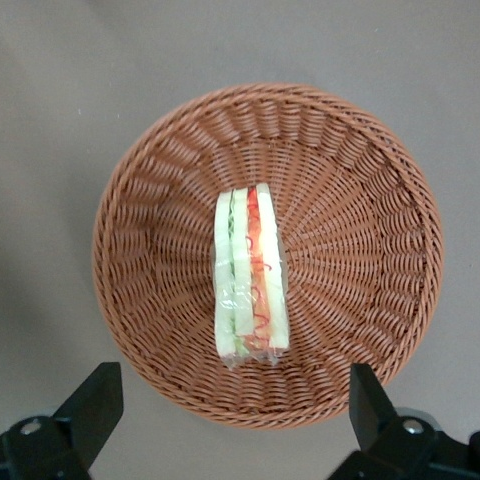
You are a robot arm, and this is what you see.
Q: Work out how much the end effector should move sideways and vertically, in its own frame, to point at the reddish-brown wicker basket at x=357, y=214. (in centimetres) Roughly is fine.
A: 10 right, 5 up
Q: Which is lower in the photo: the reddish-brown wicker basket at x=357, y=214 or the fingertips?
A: the fingertips
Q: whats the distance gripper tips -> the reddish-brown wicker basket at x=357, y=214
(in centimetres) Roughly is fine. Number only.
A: 23
